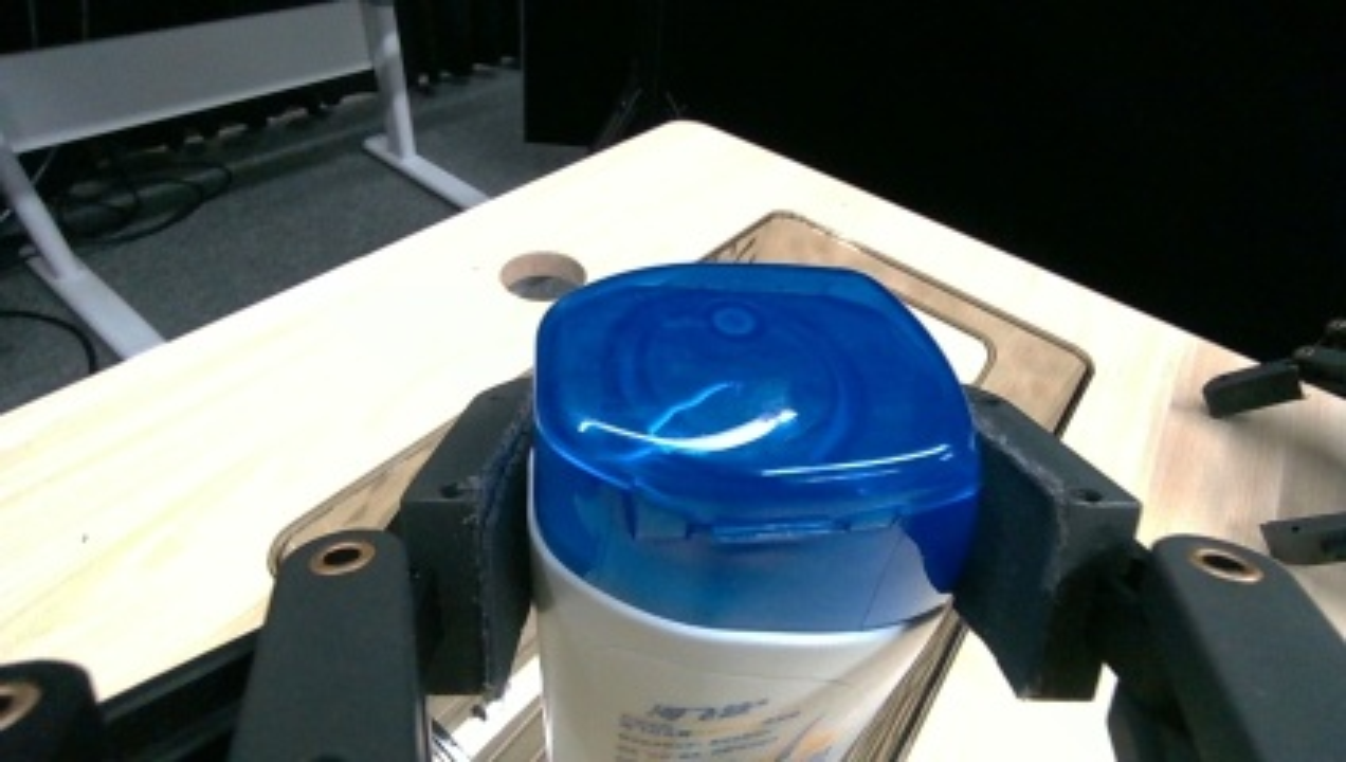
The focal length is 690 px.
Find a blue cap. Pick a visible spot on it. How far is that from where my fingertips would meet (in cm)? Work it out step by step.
Where the fingertips would meet: at (735, 420), depth ≈ 11.2 cm
Blue cap: at (753, 455), depth ≈ 6.8 cm
Ahead = object depth - fingertip depth = 6.8 - 11.2 = -4.4 cm
Right of the fingertips ≈ -0.2 cm
Down from the fingertips ≈ 0.1 cm
Distance = √(ahead² + right² + down²) = √((-4.4)² + (-0.2)² + 0.1²) = 4.4 cm
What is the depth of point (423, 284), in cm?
38.4
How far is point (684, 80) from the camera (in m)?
1.399
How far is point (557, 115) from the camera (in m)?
1.543
